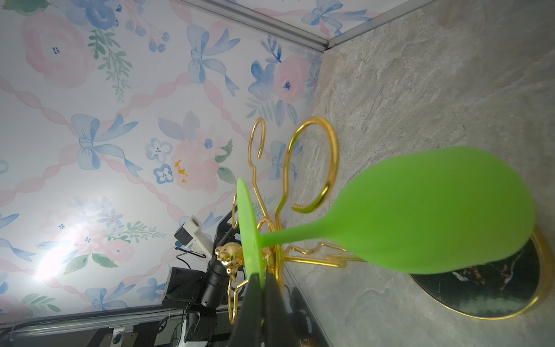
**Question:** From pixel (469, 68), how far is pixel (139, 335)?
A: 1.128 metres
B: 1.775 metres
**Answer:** A

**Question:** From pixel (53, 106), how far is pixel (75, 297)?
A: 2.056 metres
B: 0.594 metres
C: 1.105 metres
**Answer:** B

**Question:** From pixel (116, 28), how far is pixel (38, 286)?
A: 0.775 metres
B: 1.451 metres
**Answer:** A

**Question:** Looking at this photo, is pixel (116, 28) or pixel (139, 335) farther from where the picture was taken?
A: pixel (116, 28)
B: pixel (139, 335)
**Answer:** B

